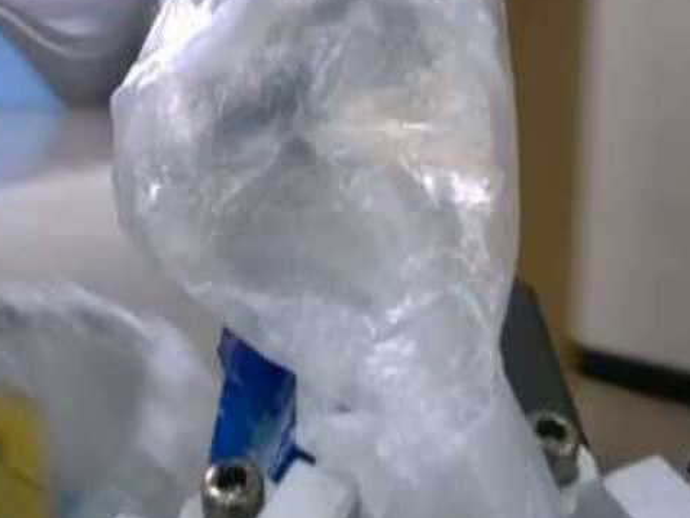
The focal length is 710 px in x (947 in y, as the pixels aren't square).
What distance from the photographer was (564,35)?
957 mm

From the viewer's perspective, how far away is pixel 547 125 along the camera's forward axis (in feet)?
3.085

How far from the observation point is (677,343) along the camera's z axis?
119.8 centimetres

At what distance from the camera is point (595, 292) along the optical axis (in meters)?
1.261

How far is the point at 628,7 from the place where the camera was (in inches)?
45.65

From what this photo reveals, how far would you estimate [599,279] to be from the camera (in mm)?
1260
